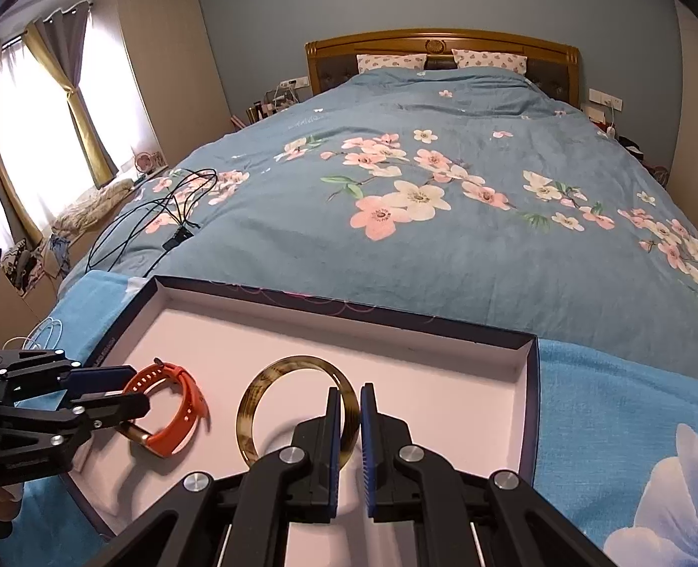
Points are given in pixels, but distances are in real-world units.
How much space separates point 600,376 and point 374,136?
64.7cm

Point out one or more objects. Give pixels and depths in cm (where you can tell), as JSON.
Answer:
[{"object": "light blue flowered cloth", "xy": [620, 425]}, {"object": "tortoiseshell bangle", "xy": [262, 385]}, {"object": "box floor", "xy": [447, 374], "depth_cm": 16.2}]

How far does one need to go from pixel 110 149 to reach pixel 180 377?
2.646m

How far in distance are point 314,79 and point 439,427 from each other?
2.361m

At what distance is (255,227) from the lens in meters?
0.429

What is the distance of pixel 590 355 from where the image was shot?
0.141 metres

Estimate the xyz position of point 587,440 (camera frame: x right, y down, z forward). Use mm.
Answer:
(128, 78, 110)

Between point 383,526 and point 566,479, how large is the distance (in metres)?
0.095

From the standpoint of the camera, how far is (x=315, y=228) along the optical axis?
0.400 metres

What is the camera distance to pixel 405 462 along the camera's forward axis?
0.228 ft

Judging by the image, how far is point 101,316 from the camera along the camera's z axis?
0.864ft

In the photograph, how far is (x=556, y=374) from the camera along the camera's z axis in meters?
0.142

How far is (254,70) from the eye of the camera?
2025mm

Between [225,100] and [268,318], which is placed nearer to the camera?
[268,318]

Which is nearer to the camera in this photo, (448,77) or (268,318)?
(268,318)

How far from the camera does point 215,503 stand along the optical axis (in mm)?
57

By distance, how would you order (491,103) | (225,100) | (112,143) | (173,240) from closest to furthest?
(173,240) < (491,103) < (112,143) < (225,100)

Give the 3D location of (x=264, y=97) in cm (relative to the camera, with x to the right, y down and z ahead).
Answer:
(-67.5, -154.5, 211.8)
